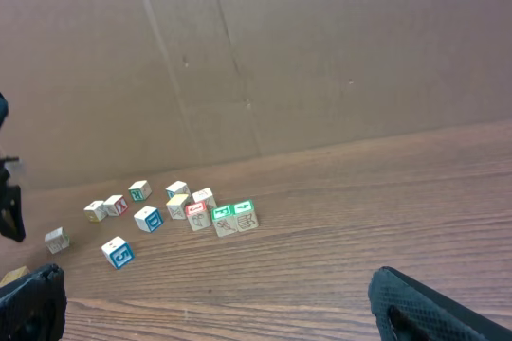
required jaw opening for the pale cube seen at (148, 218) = 4.3cm.
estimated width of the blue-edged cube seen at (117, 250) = 3.4cm.
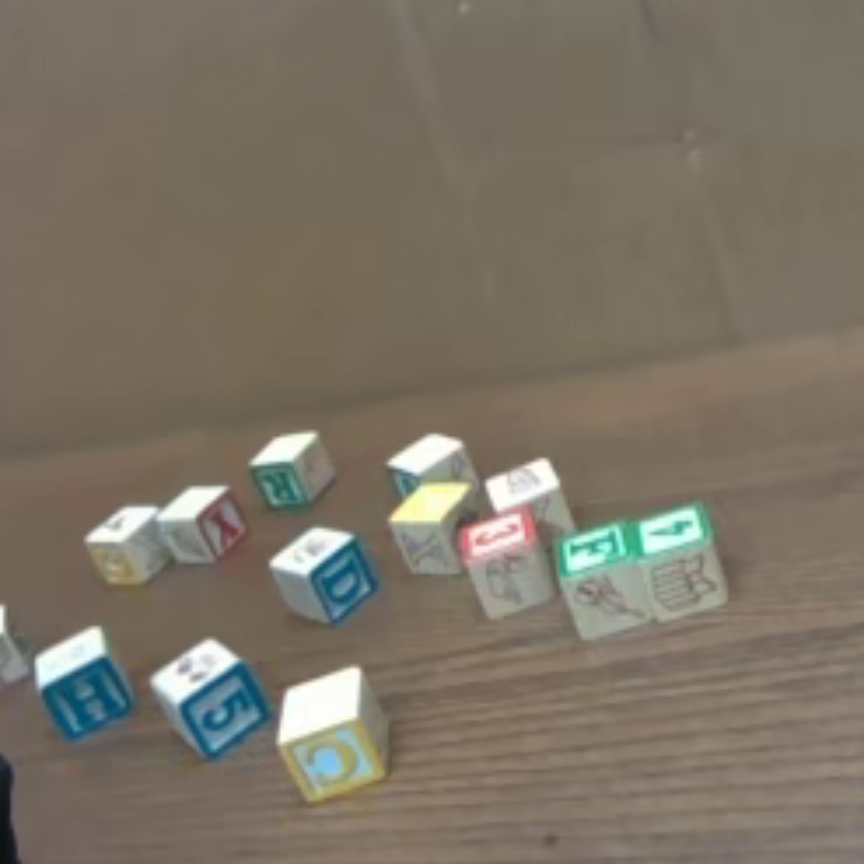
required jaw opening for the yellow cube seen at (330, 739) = 3.8cm.
